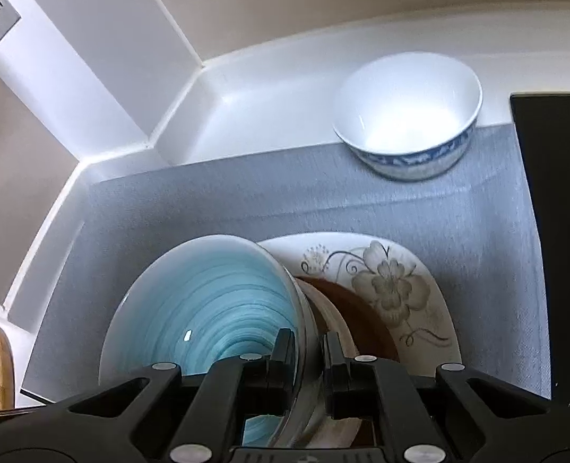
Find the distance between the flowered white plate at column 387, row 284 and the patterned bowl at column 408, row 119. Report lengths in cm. 18.2 cm
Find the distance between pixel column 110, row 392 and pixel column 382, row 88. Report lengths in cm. 32.6 cm
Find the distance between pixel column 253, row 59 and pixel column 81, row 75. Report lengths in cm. 20.8 cm
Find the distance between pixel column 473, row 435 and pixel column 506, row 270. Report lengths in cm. 19.2 cm
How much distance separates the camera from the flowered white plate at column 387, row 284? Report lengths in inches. 9.1 in
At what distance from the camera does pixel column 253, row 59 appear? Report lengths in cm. 46.7 cm
